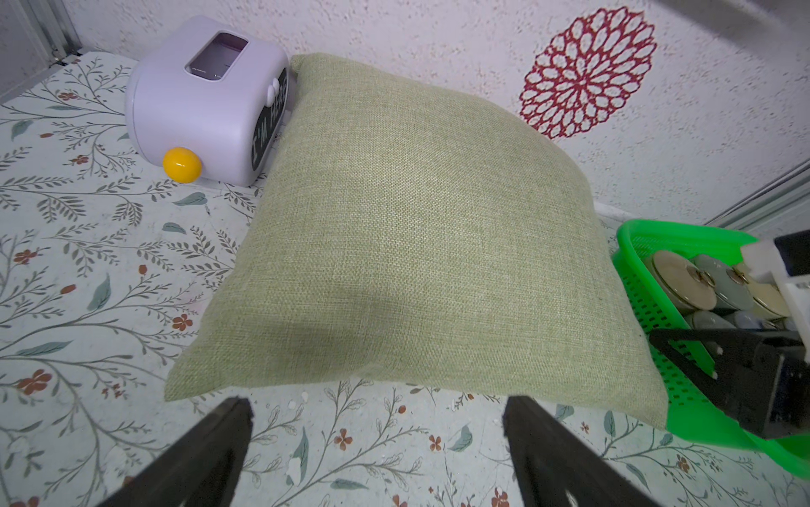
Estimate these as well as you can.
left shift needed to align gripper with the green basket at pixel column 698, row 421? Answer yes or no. No.
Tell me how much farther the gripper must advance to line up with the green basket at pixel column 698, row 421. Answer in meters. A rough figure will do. Looks like 0.12 m.
